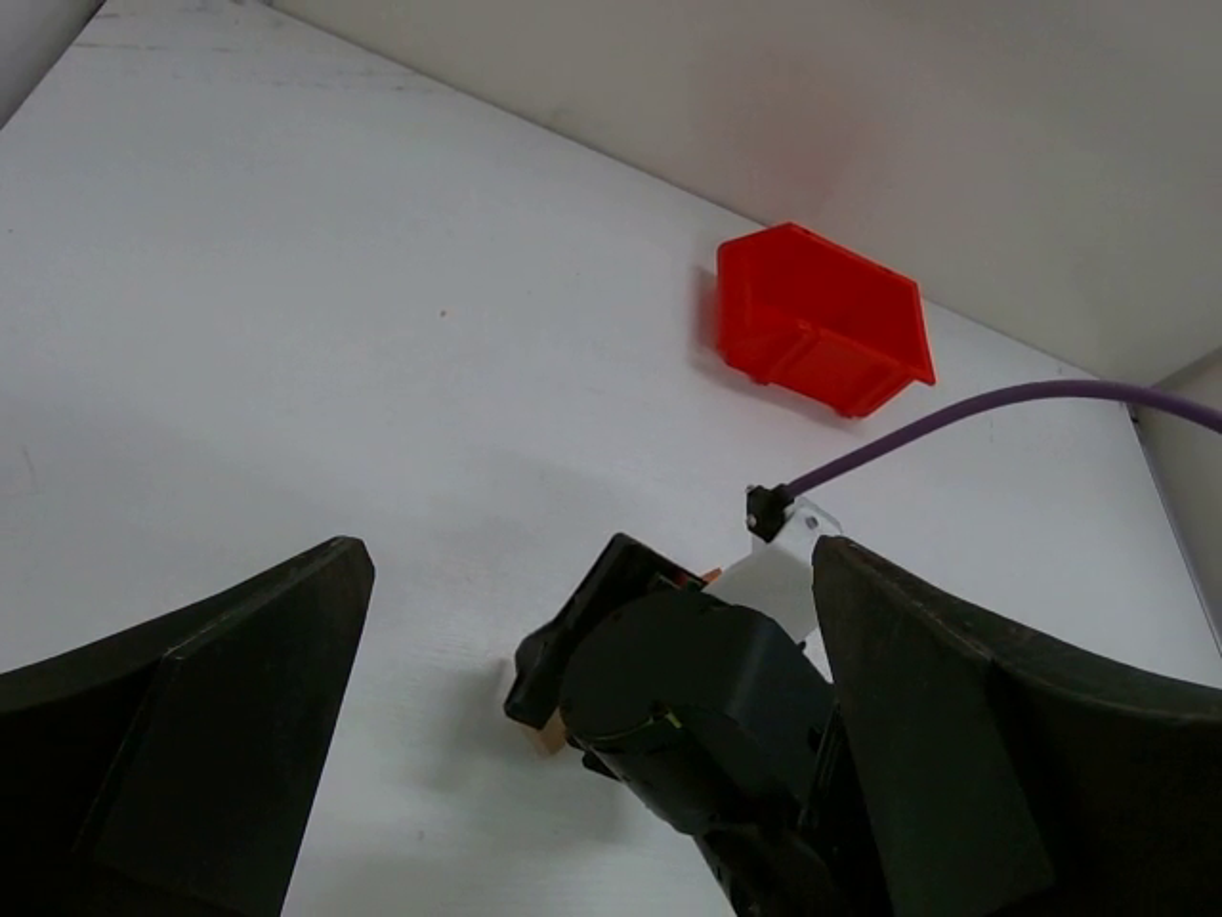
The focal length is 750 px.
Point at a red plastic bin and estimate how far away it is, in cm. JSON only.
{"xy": [787, 329], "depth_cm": 57.9}
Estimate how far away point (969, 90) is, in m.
0.624
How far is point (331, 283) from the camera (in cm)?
49.9
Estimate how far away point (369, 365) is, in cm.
48.2
